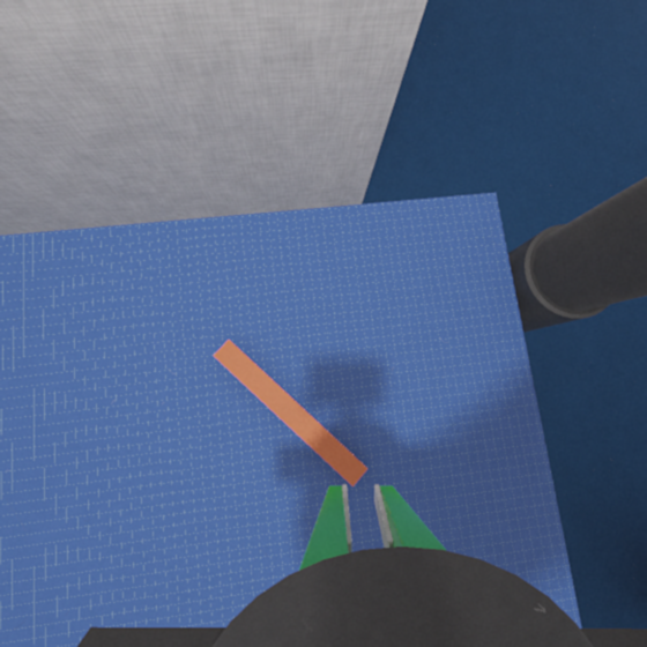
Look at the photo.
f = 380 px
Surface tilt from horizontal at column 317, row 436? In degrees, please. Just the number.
0
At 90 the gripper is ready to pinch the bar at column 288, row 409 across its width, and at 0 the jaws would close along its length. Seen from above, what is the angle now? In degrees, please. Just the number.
43
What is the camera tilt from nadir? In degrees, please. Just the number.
10
